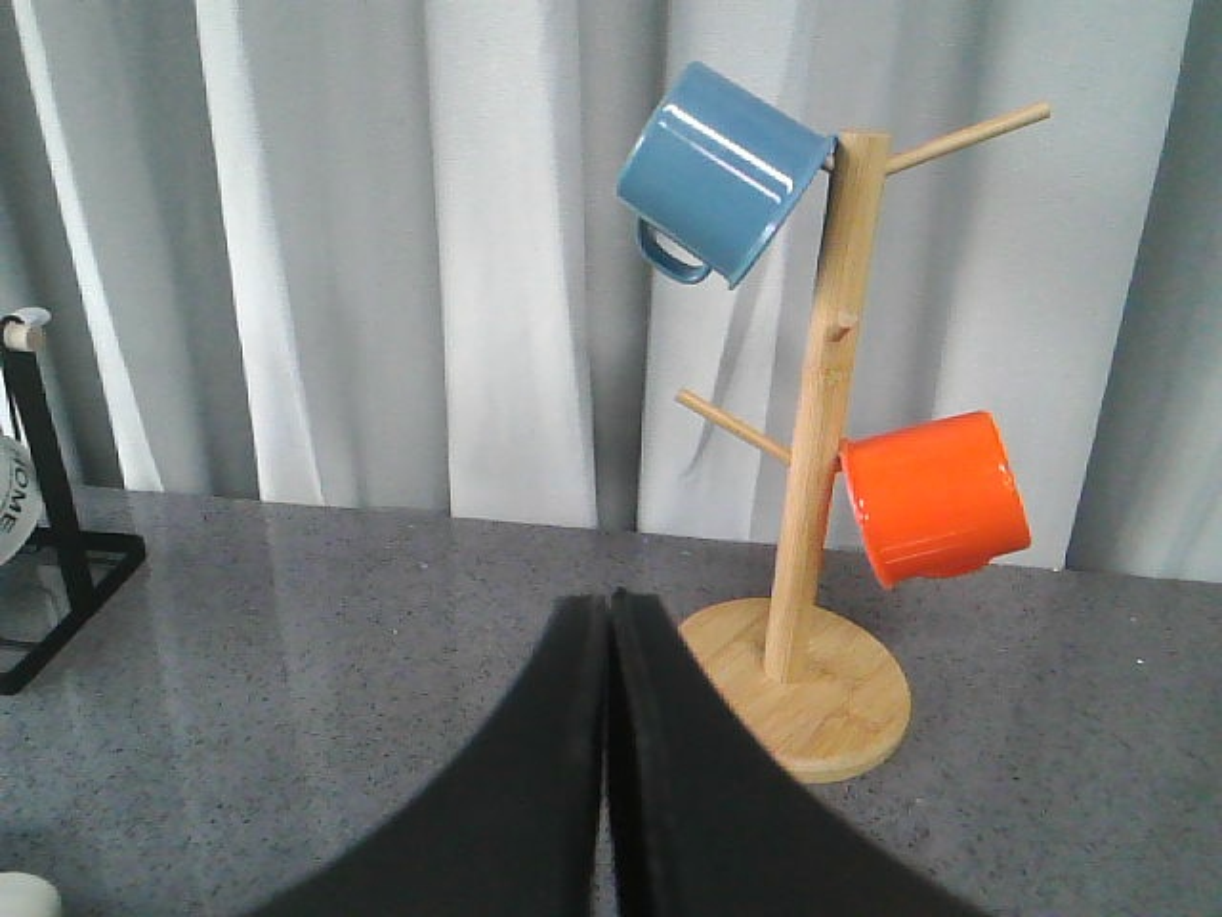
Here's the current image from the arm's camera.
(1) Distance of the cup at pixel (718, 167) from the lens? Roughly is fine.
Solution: ~37 cm
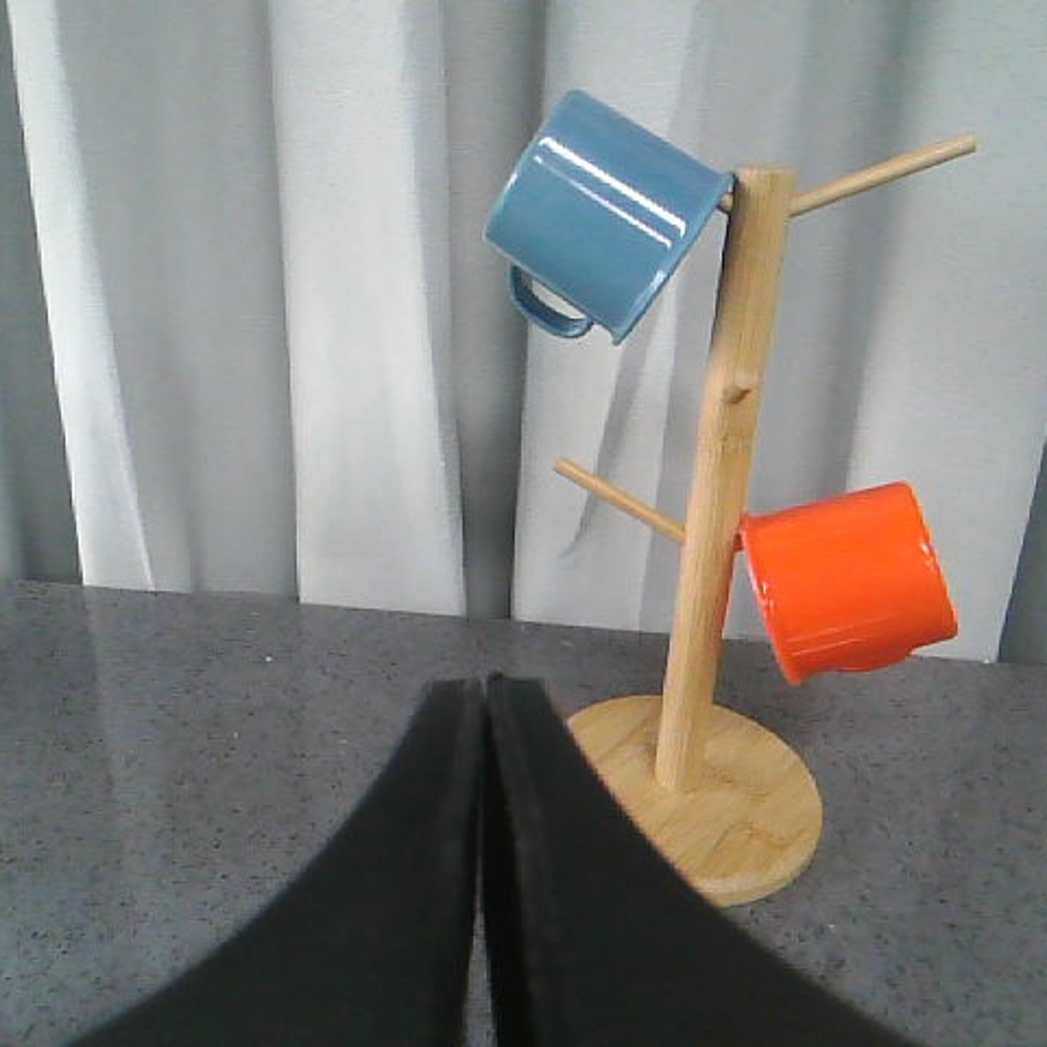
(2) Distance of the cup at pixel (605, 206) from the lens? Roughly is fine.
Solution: ~37 cm
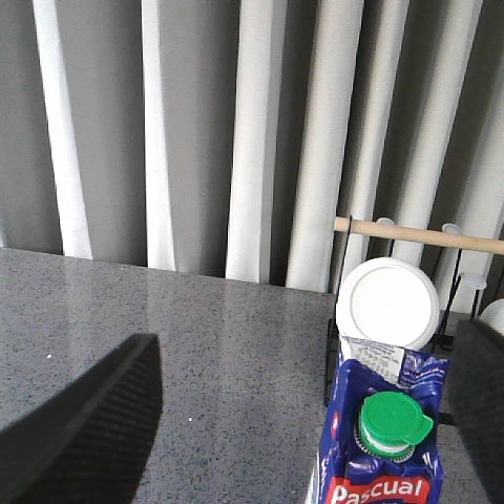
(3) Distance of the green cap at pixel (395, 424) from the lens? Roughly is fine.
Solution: ~25 cm
